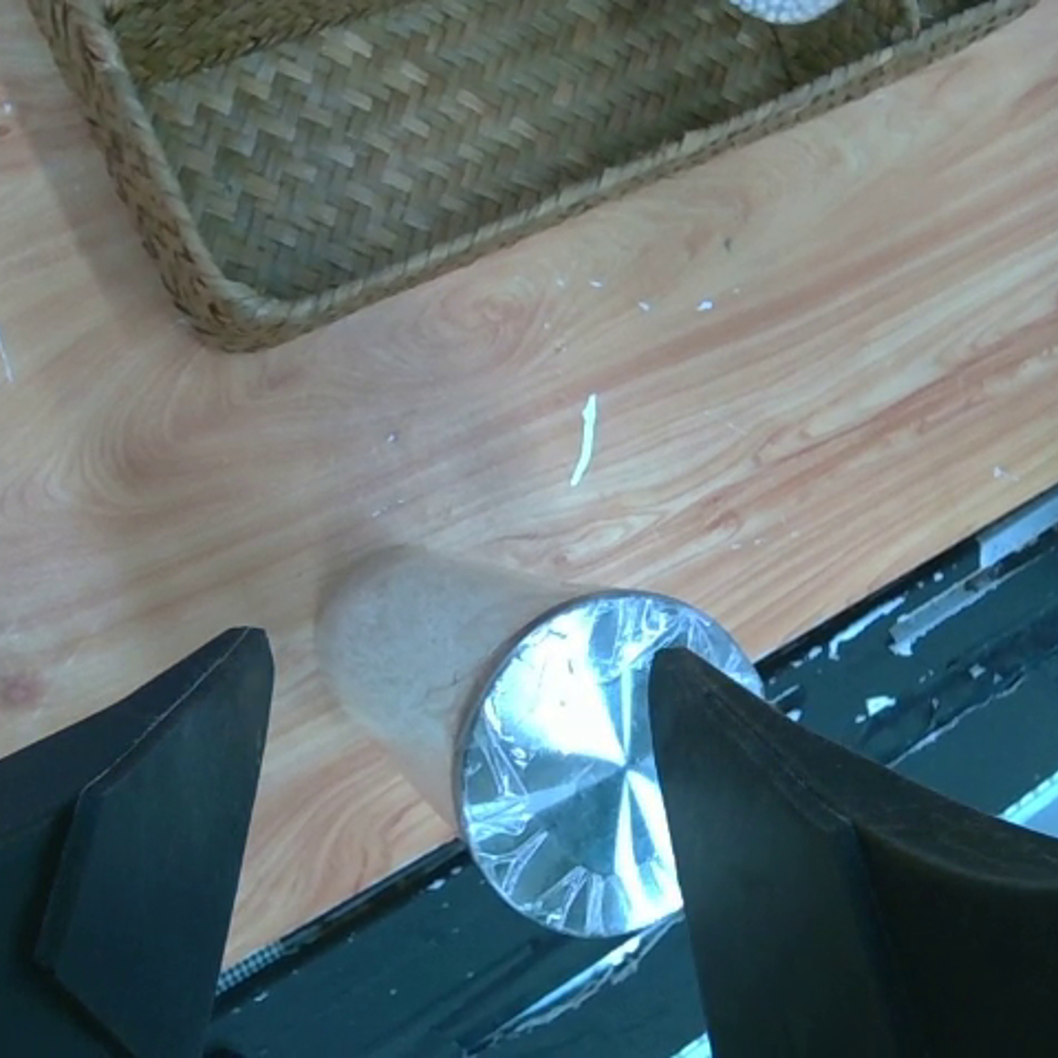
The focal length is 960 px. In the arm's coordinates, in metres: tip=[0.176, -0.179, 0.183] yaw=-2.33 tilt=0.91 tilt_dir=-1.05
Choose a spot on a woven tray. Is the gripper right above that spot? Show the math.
Woven tray: at (349, 142)
Spot straight below the gripper: (283, 584)
Error right in the picture ~ 0.018 m
Error up in the picture ~ 0.145 m
Picture right, in the arm's axes = (cos(yaw), sin(yaw)) = (cos(-2.33), sin(-2.33)) = (-0.688, -0.725)
Picture up, in the arm's axes = (-sin(yaw), cos(yaw)) = (0.725, -0.688)
Move = error right * picture right + error up * picture up = 0.018 * (-0.688, -0.725) + 0.145 * (0.725, -0.688) = (0.093, -0.113) m
New position = tip + move = (0.176, -0.179) + (0.093, -0.113) = (0.269, -0.292) m
Distance to move = sqrt(0.093**2 + (-0.113)**2) = 0.146 m
Lined up (within 0.02 m)? 0.146 >= 0.02, so no
